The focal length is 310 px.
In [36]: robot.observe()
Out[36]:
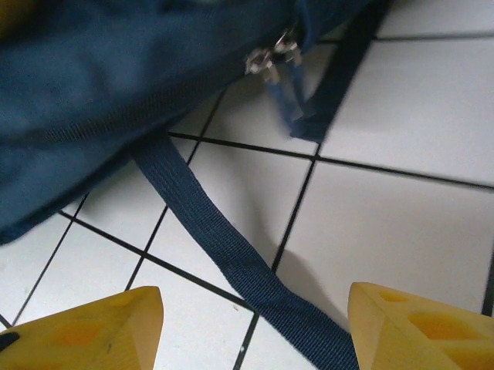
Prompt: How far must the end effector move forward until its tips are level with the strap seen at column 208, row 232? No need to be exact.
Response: About 78 mm.

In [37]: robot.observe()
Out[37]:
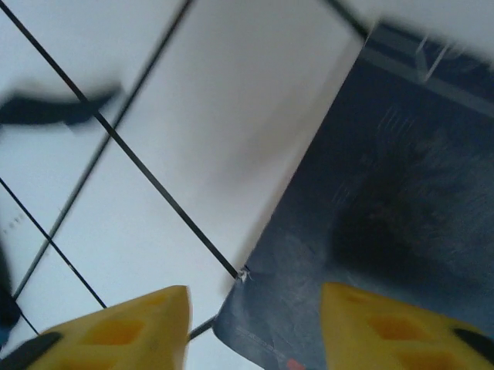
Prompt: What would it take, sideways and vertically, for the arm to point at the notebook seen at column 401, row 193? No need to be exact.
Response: 44 mm to the right, 30 mm up.

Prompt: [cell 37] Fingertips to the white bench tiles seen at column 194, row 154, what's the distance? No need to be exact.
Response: About 64 mm.

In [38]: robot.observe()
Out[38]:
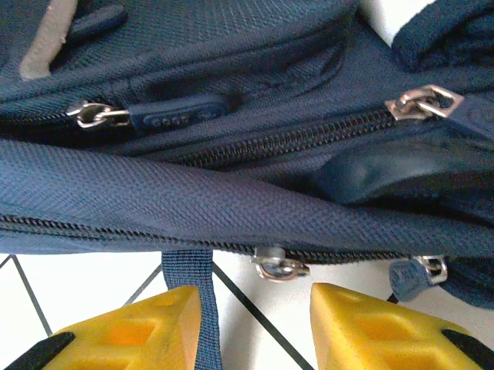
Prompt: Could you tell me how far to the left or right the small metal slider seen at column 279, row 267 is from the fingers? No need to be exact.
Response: 6 mm to the right.

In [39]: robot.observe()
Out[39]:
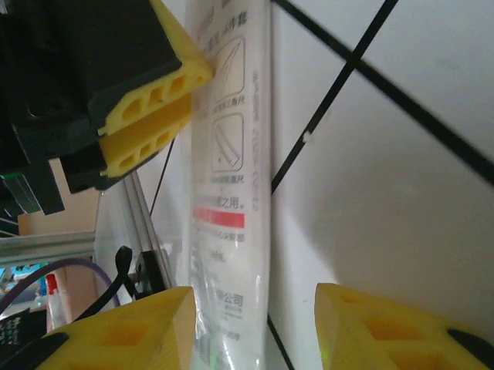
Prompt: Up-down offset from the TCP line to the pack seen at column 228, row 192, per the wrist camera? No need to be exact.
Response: 10 mm up.

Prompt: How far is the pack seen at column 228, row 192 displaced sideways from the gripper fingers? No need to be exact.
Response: 11 mm to the left.

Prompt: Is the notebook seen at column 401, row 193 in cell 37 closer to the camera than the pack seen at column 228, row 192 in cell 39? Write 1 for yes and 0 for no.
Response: 1

